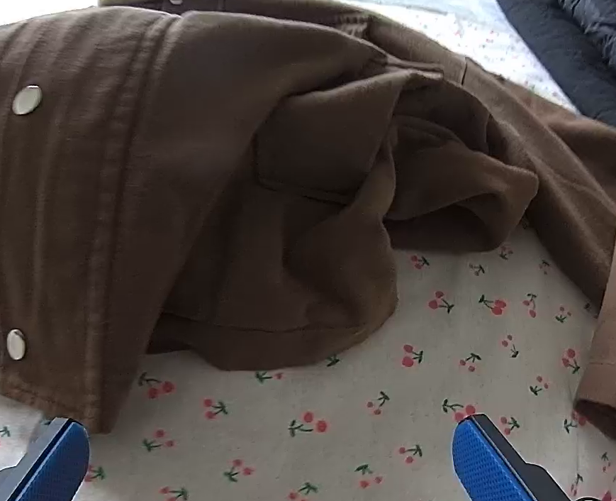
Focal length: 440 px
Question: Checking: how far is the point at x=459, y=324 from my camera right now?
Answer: approx. 0.238 metres

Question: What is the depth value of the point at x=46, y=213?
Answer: approx. 0.172 metres

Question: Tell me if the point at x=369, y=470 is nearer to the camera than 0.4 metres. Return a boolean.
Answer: true

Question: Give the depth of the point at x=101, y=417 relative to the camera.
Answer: approx. 0.159 metres

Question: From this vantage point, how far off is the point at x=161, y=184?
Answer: approx. 0.182 metres

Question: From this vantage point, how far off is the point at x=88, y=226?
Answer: approx. 0.174 metres

